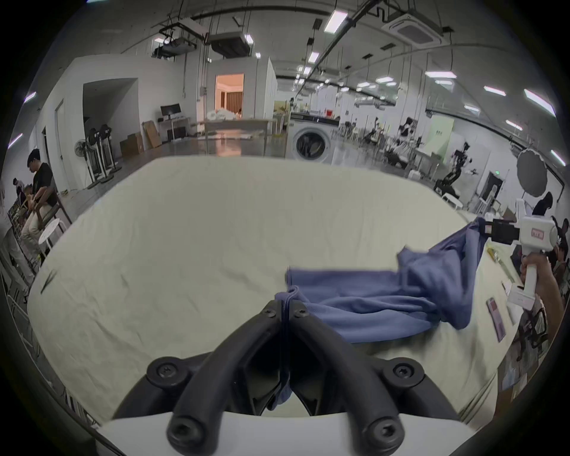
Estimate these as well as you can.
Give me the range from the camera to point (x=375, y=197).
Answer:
633 mm
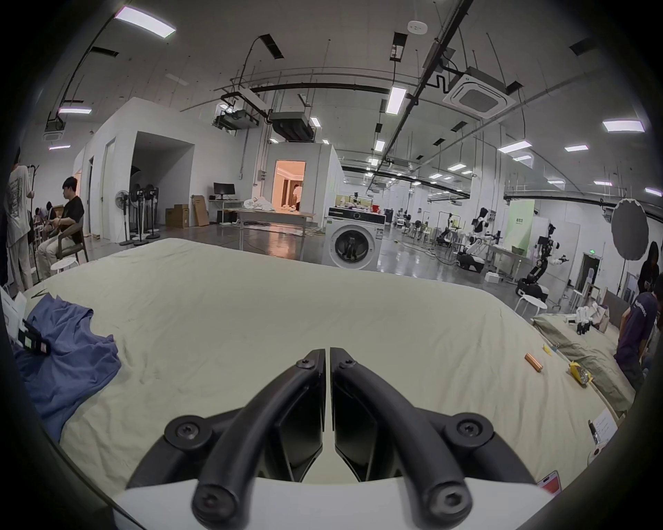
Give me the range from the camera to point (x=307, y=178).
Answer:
6500 mm
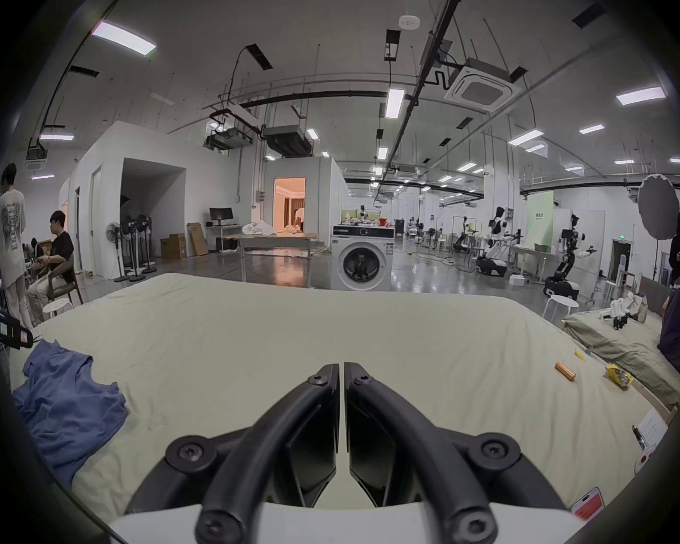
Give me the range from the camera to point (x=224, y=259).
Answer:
4574 mm
